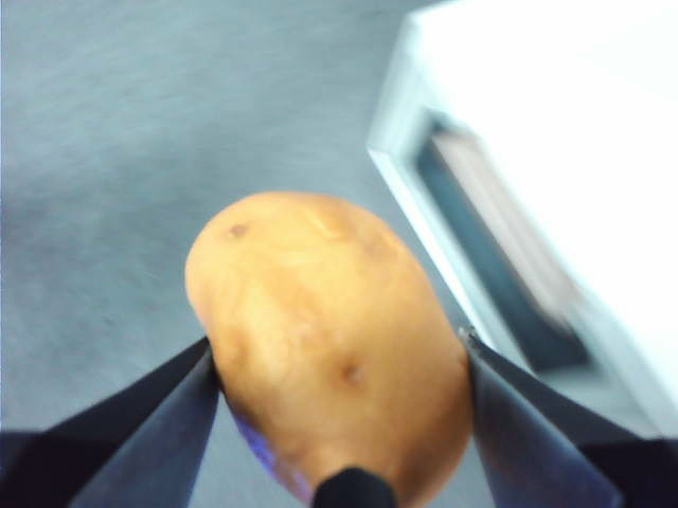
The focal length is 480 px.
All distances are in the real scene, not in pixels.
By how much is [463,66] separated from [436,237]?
0.19 m

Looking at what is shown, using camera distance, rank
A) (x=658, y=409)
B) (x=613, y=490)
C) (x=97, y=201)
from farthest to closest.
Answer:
(x=97, y=201) → (x=658, y=409) → (x=613, y=490)

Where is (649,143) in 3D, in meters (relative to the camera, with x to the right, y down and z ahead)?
(0.184, -0.066, 0.292)

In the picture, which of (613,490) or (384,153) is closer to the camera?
(613,490)

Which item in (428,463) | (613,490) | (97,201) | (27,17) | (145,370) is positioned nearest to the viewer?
(613,490)

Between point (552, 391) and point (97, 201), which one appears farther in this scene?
point (97, 201)

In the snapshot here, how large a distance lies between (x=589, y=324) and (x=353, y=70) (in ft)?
1.19

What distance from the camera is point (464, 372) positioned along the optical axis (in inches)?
4.67

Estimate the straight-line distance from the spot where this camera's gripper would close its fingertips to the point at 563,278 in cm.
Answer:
19.0

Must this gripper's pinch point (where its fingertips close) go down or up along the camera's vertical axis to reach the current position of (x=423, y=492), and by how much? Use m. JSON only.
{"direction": "down", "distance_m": 0.021}

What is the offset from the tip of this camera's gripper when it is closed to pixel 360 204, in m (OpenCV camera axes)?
(0.013, -0.074, 0.345)

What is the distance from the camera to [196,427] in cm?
10.6

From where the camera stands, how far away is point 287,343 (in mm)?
90

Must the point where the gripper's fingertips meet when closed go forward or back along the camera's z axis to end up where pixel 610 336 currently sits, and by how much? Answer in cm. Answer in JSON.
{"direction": "forward", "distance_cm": 14.9}

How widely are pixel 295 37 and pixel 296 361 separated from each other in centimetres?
51.0

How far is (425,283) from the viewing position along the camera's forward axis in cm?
11.5

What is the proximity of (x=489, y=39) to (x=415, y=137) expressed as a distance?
0.392 feet

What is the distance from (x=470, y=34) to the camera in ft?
0.98

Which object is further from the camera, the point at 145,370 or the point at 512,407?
the point at 145,370

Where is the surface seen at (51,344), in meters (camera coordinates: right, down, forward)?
(-0.251, 0.078, 0.407)

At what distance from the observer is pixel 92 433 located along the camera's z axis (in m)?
0.08

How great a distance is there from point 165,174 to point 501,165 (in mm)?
318

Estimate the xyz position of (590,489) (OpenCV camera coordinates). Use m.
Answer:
(0.038, 0.037, 0.075)

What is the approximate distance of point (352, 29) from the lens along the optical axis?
539 millimetres

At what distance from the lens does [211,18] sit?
1.701 feet

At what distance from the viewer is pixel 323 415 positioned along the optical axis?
85mm
